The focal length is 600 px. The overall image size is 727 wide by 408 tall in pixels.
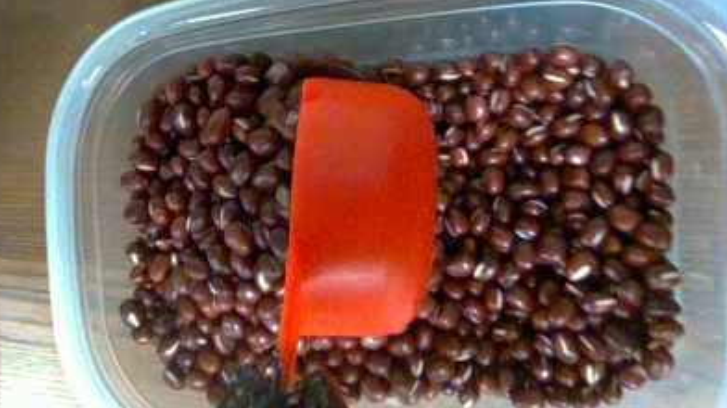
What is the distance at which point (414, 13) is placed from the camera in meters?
0.132

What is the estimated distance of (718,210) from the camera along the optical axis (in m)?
0.126

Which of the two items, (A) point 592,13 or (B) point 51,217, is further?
(B) point 51,217

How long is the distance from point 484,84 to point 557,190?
1.27 inches

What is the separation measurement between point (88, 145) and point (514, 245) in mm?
112

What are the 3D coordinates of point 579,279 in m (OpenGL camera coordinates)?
(0.051, -0.018, -0.151)

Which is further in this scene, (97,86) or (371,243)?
(97,86)

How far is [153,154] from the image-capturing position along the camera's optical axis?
160 millimetres

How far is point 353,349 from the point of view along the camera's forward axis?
161mm

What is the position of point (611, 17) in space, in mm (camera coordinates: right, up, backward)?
(49, 37, -124)

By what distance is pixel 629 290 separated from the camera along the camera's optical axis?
14.8 centimetres

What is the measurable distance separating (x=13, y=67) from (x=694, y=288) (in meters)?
0.256

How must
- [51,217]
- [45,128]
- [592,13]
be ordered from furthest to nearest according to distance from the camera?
[45,128]
[51,217]
[592,13]

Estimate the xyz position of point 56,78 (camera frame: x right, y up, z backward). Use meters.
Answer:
(-0.128, 0.052, -0.235)

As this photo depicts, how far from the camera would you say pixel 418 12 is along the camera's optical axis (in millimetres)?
131

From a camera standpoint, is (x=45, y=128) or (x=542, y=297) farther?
(x=45, y=128)

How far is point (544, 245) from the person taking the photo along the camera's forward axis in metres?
0.154

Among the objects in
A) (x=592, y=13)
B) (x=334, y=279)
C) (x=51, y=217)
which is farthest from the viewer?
(x=51, y=217)

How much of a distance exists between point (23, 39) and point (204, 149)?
0.467ft

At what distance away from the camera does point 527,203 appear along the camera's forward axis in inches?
6.25

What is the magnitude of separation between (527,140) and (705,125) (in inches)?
1.64

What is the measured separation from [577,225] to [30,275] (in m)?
0.216

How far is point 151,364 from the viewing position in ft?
0.531
